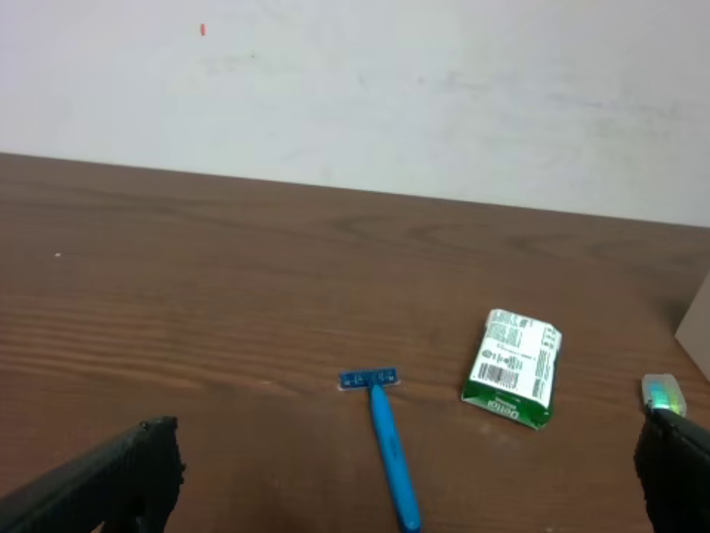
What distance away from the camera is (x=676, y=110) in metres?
0.54

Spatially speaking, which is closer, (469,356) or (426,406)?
(426,406)

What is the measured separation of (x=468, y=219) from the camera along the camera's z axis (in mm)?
568

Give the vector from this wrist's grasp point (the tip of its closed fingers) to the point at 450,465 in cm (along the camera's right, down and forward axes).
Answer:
(4.9, 8.5, 18.7)

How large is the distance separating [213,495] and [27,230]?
1.183 ft

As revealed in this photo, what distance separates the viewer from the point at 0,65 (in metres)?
0.58

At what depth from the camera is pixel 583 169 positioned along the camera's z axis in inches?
22.97

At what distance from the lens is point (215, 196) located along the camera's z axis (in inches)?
22.61

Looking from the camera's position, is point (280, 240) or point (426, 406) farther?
point (280, 240)

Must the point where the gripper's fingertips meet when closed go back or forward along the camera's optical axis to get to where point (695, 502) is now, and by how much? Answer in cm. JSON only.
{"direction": "back", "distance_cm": 2.3}

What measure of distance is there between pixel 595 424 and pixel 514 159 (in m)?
0.37

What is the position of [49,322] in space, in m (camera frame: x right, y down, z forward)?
(-0.224, 0.041, 0.375)

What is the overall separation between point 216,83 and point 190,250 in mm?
220

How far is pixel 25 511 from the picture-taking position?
66 mm

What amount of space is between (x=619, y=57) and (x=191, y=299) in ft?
1.69

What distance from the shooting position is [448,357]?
0.36 meters

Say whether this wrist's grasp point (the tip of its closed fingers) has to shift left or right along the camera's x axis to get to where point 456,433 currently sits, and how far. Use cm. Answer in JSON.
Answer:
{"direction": "right", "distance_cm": 5.7}

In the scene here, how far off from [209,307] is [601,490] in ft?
1.02

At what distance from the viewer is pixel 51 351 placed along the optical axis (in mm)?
348

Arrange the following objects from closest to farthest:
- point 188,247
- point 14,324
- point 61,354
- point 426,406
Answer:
1. point 426,406
2. point 61,354
3. point 14,324
4. point 188,247

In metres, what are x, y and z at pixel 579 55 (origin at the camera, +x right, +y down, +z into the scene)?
(0.252, -0.237, 0.515)

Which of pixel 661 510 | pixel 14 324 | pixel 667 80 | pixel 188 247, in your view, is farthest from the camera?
pixel 667 80

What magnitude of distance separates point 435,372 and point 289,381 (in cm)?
10.5

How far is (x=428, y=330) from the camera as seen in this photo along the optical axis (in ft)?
1.27

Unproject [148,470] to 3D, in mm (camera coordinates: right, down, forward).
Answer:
(-36, 36, 87)

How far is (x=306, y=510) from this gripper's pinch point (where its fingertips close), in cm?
19.0
